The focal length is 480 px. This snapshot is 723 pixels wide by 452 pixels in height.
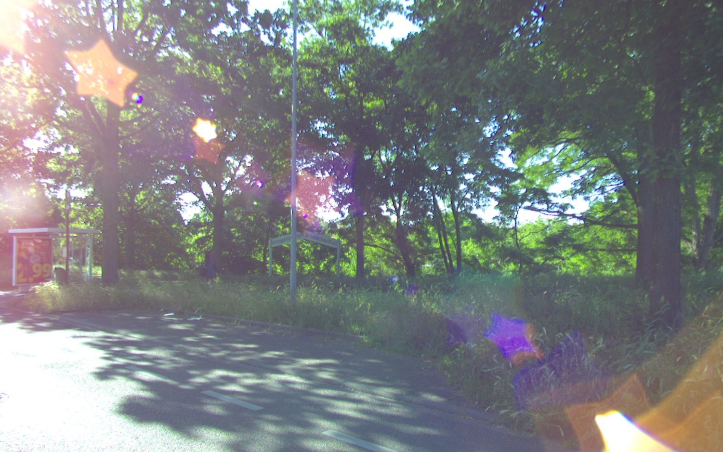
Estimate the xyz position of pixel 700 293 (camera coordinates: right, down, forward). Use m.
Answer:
(7.92, 1.54, 11.41)

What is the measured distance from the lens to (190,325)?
10300 mm

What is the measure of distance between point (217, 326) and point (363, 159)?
29.9 feet

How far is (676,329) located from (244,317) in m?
7.97

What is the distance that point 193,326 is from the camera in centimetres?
1005

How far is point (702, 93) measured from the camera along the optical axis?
4.92 metres

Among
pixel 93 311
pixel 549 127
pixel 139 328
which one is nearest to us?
pixel 549 127

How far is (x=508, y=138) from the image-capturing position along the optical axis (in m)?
11.8

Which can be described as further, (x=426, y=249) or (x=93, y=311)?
(x=426, y=249)

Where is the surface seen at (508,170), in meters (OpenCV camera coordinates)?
(7.43, -2.71, 24.54)

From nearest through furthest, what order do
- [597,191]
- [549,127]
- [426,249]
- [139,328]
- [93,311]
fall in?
[549,127] < [139,328] < [93,311] < [597,191] < [426,249]

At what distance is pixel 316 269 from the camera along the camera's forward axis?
29.3 meters

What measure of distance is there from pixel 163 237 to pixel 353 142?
23.4m

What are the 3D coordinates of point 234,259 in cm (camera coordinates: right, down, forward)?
(-712, 183, 2670)

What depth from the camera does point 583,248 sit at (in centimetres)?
2042

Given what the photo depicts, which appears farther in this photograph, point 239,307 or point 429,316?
point 239,307

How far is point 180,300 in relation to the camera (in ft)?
41.9

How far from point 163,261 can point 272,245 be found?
11.4m

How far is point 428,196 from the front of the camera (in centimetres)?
1571

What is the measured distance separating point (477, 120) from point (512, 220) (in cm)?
1990

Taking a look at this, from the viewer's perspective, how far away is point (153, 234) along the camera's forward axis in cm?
3283

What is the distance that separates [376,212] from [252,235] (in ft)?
26.9

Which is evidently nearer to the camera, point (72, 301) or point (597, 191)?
point (72, 301)
